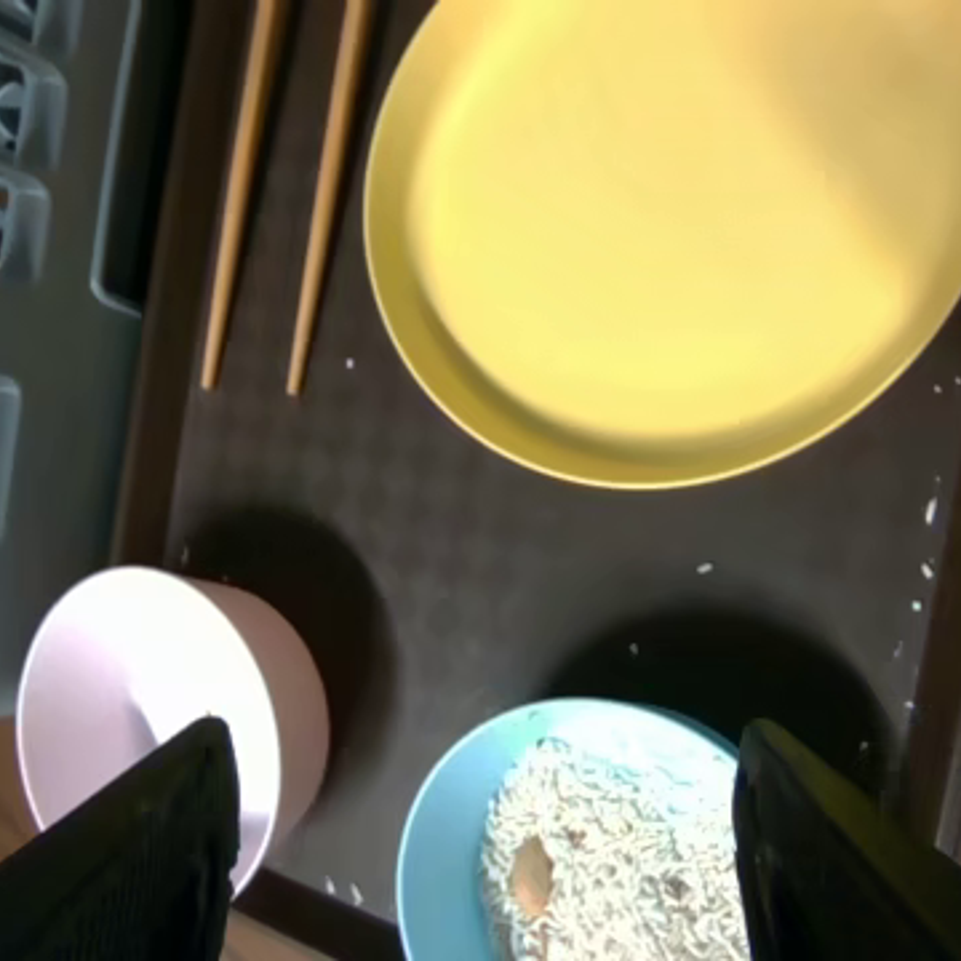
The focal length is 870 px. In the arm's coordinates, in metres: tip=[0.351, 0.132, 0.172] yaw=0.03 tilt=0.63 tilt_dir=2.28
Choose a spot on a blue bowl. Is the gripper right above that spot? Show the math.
Blue bowl: at (617, 730)
Going straight down, the gripper lands at: (724, 622)
Gap right in the image ~ -0.031 m
Gap up in the image ~ -0.033 m
Image right, in the arm's axes = (cos(yaw), sin(yaw)) = (cos(0.03), sin(0.03)) = (1.000, 0.030)
Image up, in the arm's axes = (-sin(yaw), cos(yaw)) = (-0.030, 1.000)
Move = gap right * image right + gap up * image up = -0.031 * (1.000, 0.030) + (-0.033) * (-0.030, 1.000) = (-0.030, -0.034) m
Target = tip + move = (0.351, 0.132) + (-0.030, -0.034) = (0.321, 0.098) m
Length of the move = sqrt((-0.030)**2 + (-0.034)**2) = 0.045 m
Lined up (within 0.02 m)? 0.045 >= 0.02, so no
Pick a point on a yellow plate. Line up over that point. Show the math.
Yellow plate: at (687, 177)
Going straight down, the gripper lands at: (724, 622)
Gap right in the image ~ -0.010 m
Gap up in the image ~ 0.133 m
Image right, in the arm's axes = (cos(yaw), sin(yaw)) = (cos(0.03), sin(0.03)) = (1.000, 0.030)
Image up, in the arm's axes = (-sin(yaw), cos(yaw)) = (-0.030, 1.000)
Move = gap right * image right + gap up * image up = -0.010 * (1.000, 0.030) + 0.133 * (-0.030, 1.000) = (-0.014, 0.133) m
Target = tip + move = (0.351, 0.132) + (-0.014, 0.133) = (0.337, 0.265) m
Length of the move = sqrt((-0.014)**2 + 0.133**2) = 0.134 m
Lined up before moving (within 0.02 m)? 0.134 >= 0.02, so no
